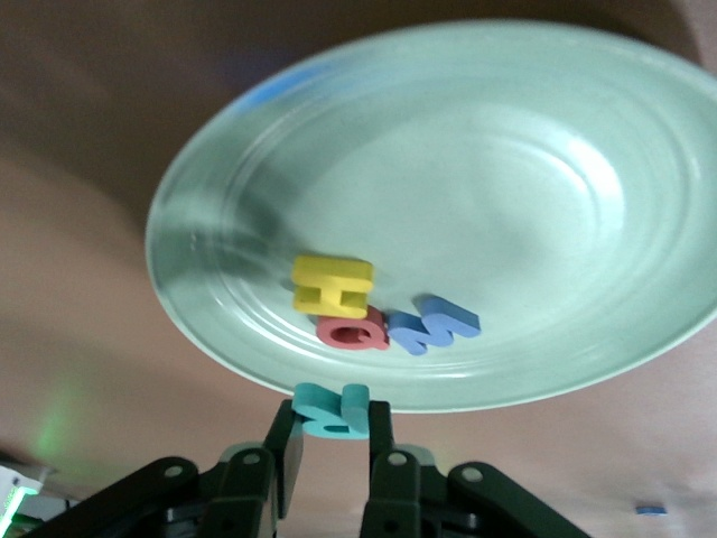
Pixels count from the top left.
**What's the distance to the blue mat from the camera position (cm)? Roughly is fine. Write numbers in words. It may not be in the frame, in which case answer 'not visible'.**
not visible

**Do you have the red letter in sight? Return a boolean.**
true

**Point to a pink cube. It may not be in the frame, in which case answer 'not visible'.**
not visible

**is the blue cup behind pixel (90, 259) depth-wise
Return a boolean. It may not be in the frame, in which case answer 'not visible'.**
not visible

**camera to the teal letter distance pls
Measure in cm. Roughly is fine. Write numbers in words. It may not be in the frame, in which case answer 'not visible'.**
fourteen centimetres

